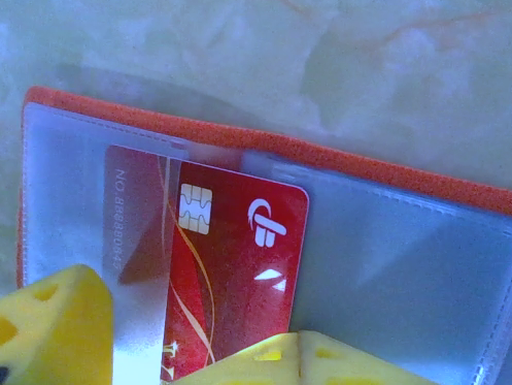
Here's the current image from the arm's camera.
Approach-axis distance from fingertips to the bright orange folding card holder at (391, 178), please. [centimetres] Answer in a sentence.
Only counting the approach direction, the bright orange folding card holder at (391, 178) is forward of the fingertip plane by 1.1 centimeters.
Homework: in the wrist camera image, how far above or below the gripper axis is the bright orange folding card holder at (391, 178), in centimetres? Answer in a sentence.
From the hand camera's perspective, the bright orange folding card holder at (391, 178) is offset from the gripper centerline by 3.9 centimeters up.
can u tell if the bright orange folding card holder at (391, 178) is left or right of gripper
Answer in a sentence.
For alignment with the bright orange folding card holder at (391, 178), the direction of travel is right.
